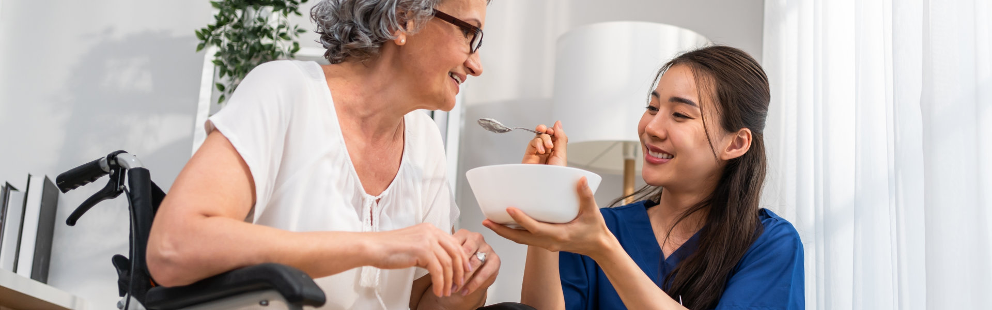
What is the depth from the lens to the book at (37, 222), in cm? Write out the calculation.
Opposite edges: (44, 175), (30, 278)
Actual size parallel to the image plane ≈ 30.0 cm
Apparent size = √((44 − 30)² + (278 − 175)²) = 104 px
Focal length ≈ 700 px
Depth = focal length × actual size ÷ apparent size = 700 × 30.0 ÷ 104 = 201.9 cm
